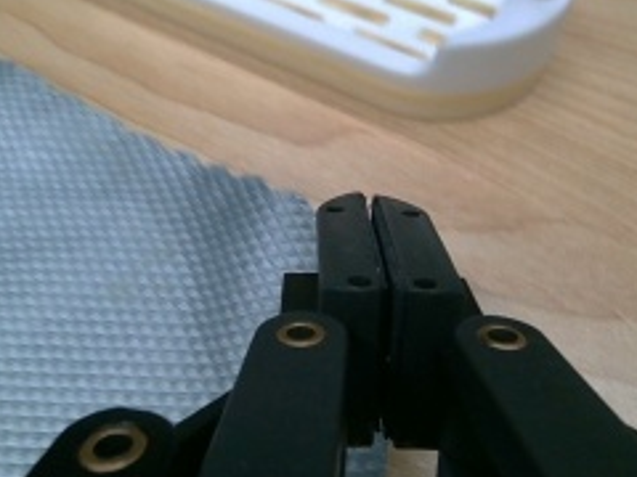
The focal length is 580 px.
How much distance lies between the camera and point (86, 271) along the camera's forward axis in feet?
0.429

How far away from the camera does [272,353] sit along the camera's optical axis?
0.069 meters

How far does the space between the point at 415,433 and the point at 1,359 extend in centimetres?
8.9

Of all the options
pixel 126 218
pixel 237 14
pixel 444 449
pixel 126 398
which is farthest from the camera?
pixel 237 14

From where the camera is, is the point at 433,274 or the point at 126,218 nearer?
the point at 433,274

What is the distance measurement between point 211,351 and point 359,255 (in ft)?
0.152

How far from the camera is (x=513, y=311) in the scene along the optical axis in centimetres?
12.2

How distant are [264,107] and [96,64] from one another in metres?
0.055

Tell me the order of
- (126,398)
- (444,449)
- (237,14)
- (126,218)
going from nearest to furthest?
1. (444,449)
2. (126,398)
3. (126,218)
4. (237,14)

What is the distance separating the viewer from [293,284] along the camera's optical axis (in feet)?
0.300

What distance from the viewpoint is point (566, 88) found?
156mm

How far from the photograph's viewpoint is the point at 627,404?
4.36 inches

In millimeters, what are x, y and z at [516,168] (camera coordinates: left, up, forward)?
(-49, 17, 142)

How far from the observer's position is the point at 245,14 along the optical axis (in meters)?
0.157

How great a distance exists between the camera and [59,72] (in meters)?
0.169

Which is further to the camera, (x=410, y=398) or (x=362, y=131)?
(x=362, y=131)

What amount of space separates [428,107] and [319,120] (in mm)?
29

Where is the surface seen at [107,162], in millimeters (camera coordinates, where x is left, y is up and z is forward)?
(54, 20, 148)

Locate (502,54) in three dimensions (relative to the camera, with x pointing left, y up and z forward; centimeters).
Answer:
(-4.4, 4.4, 13.5)

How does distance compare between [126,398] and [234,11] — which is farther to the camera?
[234,11]

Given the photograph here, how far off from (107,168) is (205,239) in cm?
3.6

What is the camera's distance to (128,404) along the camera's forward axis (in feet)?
0.375
